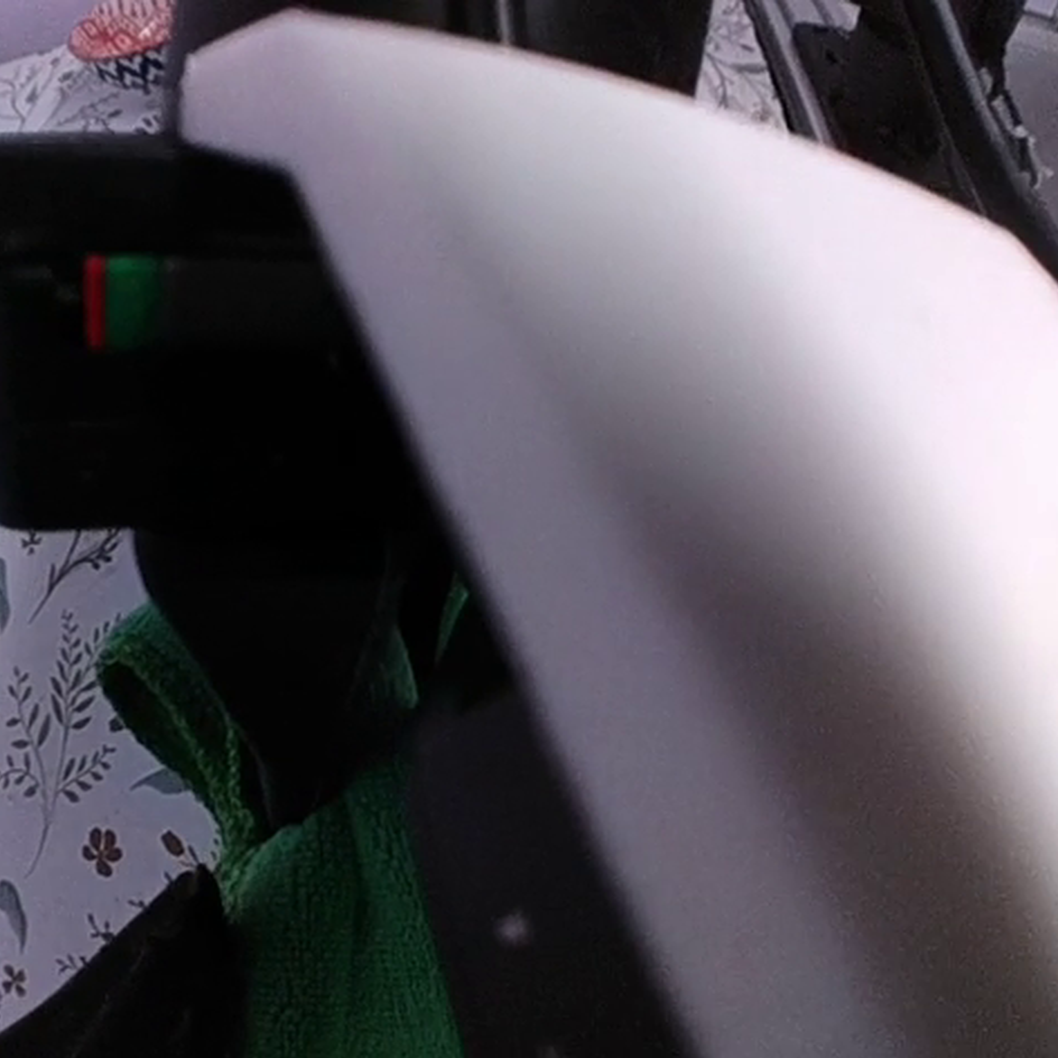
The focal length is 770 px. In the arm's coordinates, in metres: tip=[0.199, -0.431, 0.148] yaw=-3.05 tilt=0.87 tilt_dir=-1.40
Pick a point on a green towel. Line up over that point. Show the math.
Green towel: pixel (346, 996)
Going straight down, the gripper lands at: (501, 877)
Offset right in the image ≈ -0.014 m
Offset up in the image ≈ -0.012 m
Image right, in the arm's axes = (cos(yaw), sin(yaw)) = (cos(-3.05), sin(-3.05)) = (-0.996, -0.091)
Image up, in the arm's axes = (-sin(yaw), cos(yaw)) = (0.091, -0.996)
Move = offset right × image right + offset up × image up = -0.014 × (-0.996, -0.091) + (-0.012) × (0.091, -0.996) = (0.013, 0.013) m
Goal = tip + move = (0.199, -0.431) + (0.013, 0.013) = (0.212, -0.418) m
Distance to move = √(0.013² + 0.013²) = 0.018 m
Already lined up (within 0.02 m)? 0.018 < 0.02, so yes
